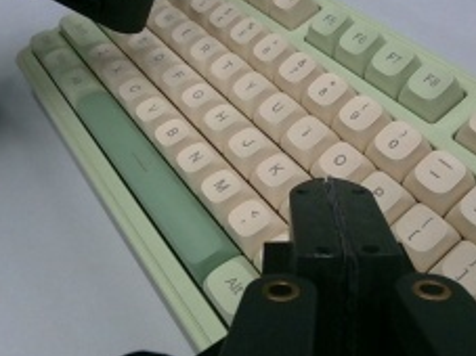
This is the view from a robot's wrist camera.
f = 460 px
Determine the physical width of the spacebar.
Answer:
1.8 cm.
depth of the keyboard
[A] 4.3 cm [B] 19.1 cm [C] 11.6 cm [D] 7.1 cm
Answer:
B
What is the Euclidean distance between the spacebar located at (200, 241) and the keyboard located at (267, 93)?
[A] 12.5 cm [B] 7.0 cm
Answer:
B
